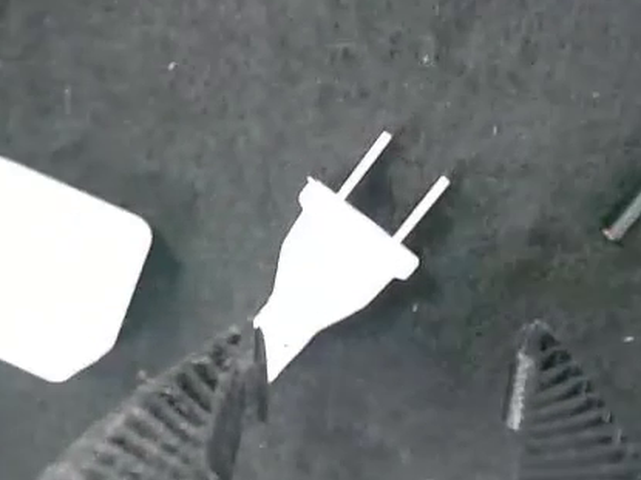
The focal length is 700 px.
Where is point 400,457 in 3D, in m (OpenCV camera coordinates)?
(0.016, 0.043, 0.138)

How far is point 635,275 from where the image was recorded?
0.423 ft

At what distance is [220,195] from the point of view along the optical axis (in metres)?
0.135

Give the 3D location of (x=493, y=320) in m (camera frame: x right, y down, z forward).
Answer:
(0.033, 0.015, 0.132)

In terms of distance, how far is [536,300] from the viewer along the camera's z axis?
0.131m

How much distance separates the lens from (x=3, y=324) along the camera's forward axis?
140 millimetres

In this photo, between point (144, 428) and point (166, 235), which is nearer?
point (144, 428)

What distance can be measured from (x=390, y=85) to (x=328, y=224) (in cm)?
2.8

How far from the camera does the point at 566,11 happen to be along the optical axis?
125 mm

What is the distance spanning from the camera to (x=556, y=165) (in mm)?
128

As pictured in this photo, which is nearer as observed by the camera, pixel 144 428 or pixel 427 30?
pixel 144 428

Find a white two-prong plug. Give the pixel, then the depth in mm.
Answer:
(337,264), 129 mm

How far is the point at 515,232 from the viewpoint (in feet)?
0.427

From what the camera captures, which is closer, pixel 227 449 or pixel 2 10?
pixel 227 449

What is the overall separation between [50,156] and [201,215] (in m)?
0.032

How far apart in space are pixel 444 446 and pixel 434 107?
0.065 metres

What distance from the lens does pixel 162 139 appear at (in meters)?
0.134

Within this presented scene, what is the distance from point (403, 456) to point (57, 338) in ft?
0.238
